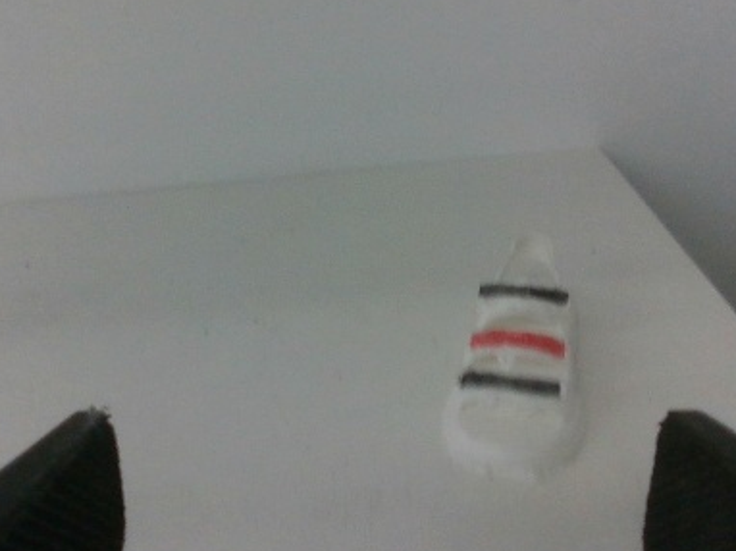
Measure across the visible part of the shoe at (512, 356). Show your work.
Real size ≈ 4.7 cm
Edges: (468, 345), (576, 372)
Apparent size = √((576 - 468)² + (372 - 345)²) = 111 px
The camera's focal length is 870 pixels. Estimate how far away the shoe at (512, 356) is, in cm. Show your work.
Distance from the camera = focal length × real size / apparent size = 870 × 4.7 / 111 = 36.8 cm
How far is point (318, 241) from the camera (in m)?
0.550
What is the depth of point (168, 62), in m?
0.605
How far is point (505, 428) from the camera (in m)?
0.348
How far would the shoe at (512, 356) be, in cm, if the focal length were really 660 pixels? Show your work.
Distance from the camera = focal length × real size / apparent size = 660 × 4.7 / 111 = 27.9 cm
